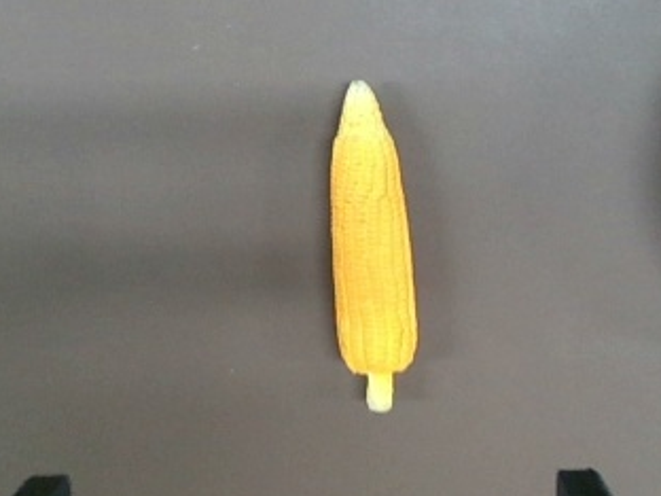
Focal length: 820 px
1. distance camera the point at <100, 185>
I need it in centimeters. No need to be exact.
Maybe 53 centimeters.
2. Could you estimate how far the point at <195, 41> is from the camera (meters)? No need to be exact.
I'd say 0.50 meters.
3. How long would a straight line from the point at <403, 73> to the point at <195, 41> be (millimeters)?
Roughly 129 millimeters in a straight line.
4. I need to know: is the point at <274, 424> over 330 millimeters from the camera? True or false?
true
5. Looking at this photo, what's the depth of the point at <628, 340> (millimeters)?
About 529 millimeters from the camera.
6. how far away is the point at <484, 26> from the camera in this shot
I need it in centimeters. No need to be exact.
About 48 centimeters.
